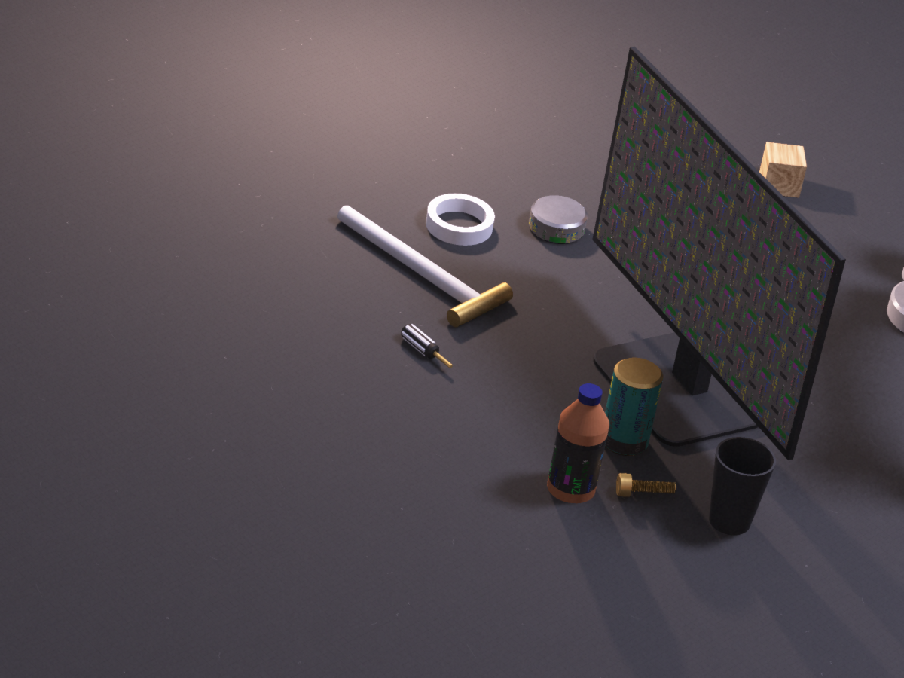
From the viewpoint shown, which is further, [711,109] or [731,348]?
[711,109]

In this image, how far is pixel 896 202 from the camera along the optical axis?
4.208 m

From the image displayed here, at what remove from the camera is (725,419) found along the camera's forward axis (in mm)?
3684

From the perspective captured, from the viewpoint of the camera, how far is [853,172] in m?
4.261

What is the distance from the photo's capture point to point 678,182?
3629 millimetres

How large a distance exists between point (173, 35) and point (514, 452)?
3.667 ft

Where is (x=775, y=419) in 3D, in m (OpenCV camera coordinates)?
(0.424, 0.105, 3.522)

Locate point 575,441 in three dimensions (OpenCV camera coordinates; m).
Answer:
(0.158, 0.131, 3.455)

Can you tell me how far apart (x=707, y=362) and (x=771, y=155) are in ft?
2.023

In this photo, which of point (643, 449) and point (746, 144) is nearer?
point (643, 449)

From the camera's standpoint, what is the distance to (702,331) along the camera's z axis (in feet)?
11.955

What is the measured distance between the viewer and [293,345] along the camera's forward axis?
3.710 m

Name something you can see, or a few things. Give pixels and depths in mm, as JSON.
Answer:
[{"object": "cube", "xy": [784, 167], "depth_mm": 4147}, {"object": "cup", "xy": [739, 483], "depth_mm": 3440}]

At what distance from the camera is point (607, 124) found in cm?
428.1

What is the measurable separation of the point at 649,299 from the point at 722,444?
1.135ft

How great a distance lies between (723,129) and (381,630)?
4.447 ft

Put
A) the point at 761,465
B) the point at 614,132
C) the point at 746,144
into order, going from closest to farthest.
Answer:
the point at 761,465 → the point at 614,132 → the point at 746,144

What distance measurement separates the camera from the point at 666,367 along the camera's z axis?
3764mm
